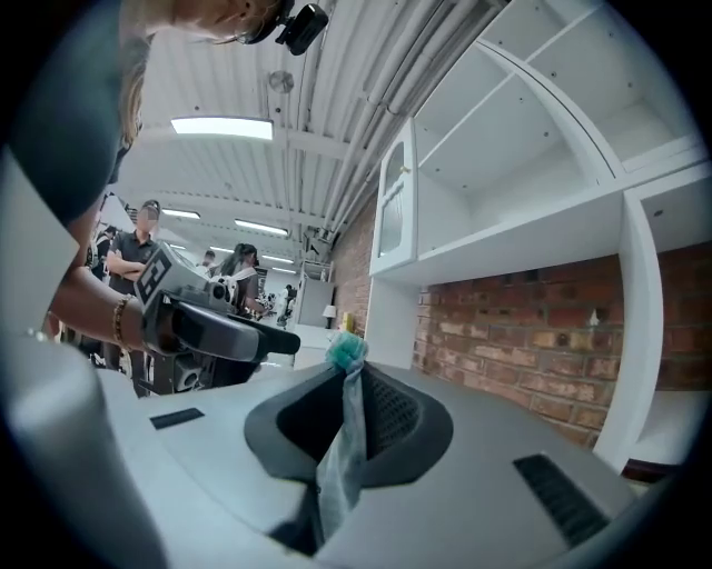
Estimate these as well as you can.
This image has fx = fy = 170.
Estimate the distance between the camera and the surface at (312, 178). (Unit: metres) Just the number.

2.34

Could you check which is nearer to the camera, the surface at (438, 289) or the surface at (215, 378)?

surface at (215, 378)

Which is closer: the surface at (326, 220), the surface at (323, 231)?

surface at (326, 220)

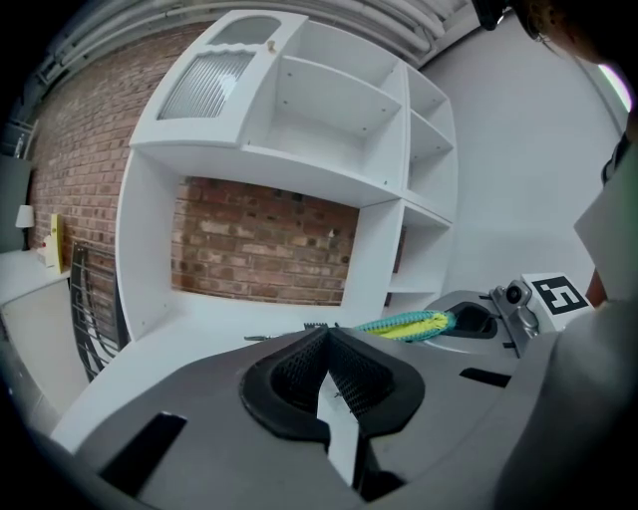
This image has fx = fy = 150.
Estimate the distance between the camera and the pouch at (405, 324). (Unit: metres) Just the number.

0.10

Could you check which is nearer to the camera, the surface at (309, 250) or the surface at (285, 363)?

surface at (285, 363)

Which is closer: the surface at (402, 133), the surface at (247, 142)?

surface at (247, 142)

